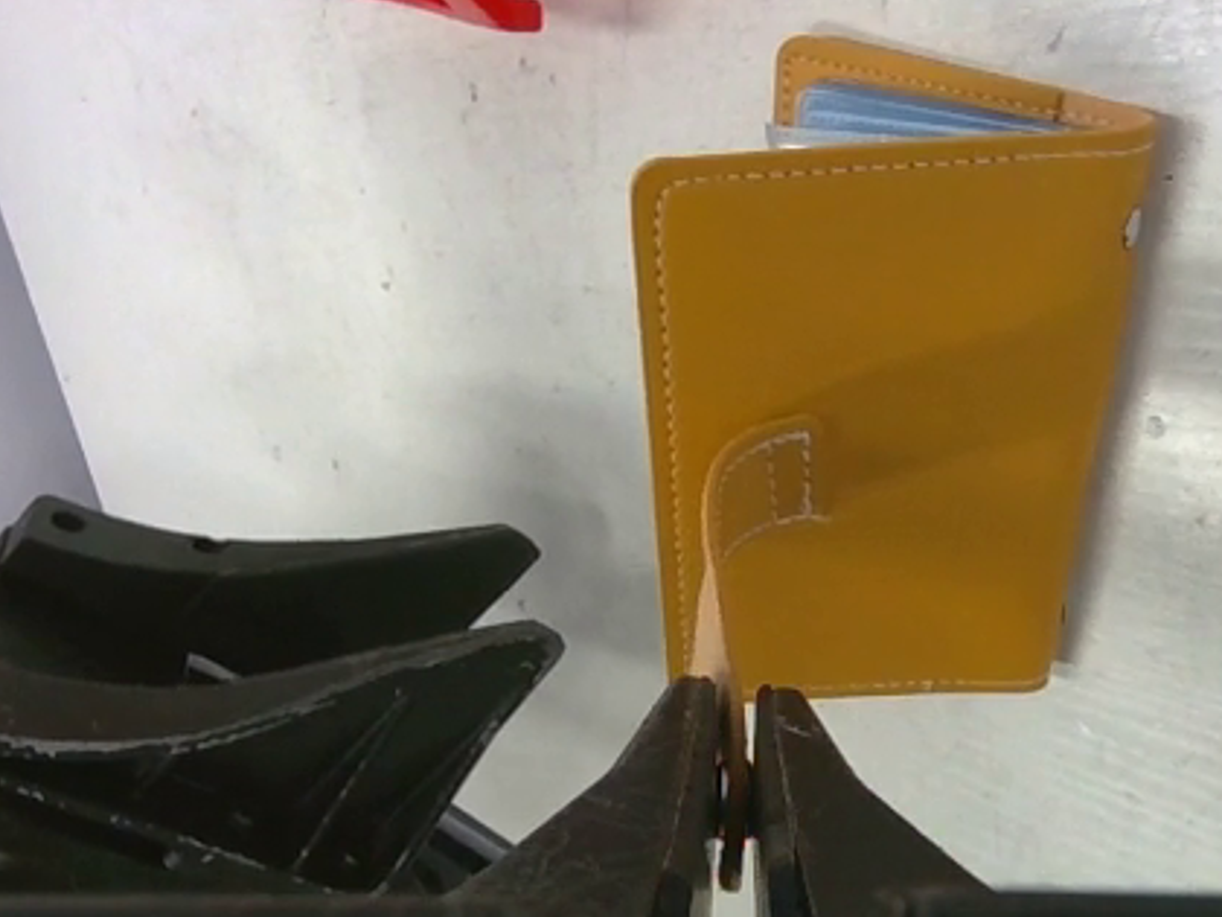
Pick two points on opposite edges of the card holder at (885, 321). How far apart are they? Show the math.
Real size ≈ 7.6 cm
Edges: (645, 343), (1105, 416)
Size in pixels = √((1105 - 645)² + (416 - 343)²) = 466 px
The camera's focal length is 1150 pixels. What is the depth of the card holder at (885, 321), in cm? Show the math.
Distance = focal length · real size / size in pixels = 1150 · 7.6 / 466 = 18.8 cm
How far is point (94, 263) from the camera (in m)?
0.543
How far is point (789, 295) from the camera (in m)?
0.171
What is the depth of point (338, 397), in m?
0.409
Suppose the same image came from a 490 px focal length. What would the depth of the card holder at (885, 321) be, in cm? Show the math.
Distance = focal length · real size / size in pixels = 490 · 7.6 / 466 = 8.0 cm
